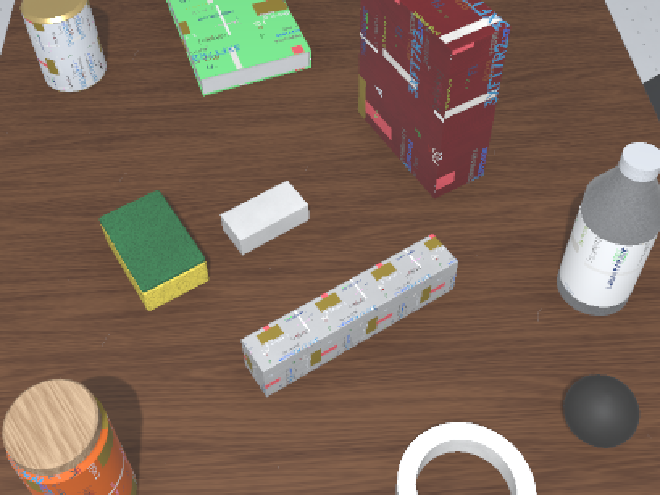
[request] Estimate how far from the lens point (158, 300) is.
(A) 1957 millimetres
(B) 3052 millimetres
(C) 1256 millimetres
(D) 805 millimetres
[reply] (D) 805 millimetres
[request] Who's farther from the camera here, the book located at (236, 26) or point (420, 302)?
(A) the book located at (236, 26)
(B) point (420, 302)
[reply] (A) the book located at (236, 26)
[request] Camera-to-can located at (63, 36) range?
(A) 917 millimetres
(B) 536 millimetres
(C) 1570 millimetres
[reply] (A) 917 millimetres
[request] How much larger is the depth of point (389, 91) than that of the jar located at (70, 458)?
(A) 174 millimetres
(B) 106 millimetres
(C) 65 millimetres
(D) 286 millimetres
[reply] (D) 286 millimetres
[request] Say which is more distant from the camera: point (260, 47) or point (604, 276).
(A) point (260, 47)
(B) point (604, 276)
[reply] (A) point (260, 47)
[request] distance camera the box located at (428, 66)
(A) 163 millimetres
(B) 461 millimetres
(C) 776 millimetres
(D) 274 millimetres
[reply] (C) 776 millimetres
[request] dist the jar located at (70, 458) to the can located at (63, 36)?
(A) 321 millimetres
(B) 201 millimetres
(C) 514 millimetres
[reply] (C) 514 millimetres
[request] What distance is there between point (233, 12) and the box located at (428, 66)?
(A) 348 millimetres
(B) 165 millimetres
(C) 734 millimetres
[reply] (A) 348 millimetres
